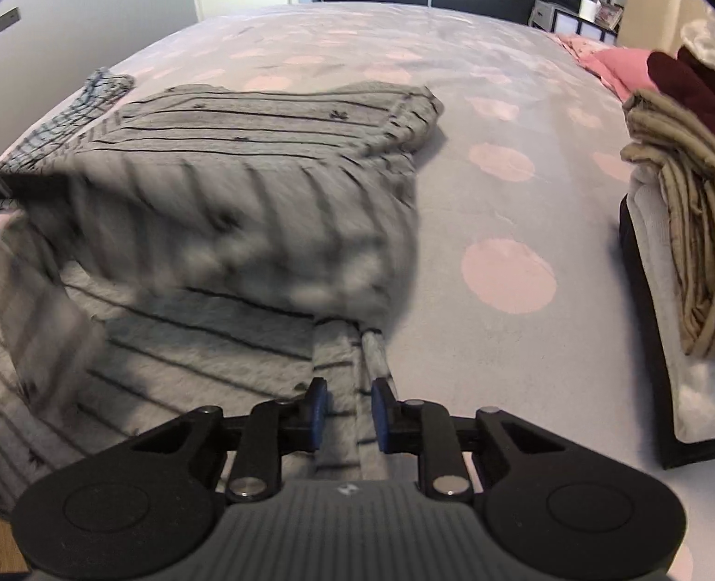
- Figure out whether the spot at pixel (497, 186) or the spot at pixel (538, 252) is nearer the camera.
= spot at pixel (538, 252)
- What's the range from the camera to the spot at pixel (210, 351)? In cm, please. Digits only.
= 18.7
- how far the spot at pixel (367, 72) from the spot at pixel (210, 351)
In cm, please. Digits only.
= 46.2
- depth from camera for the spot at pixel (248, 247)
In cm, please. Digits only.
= 14.9
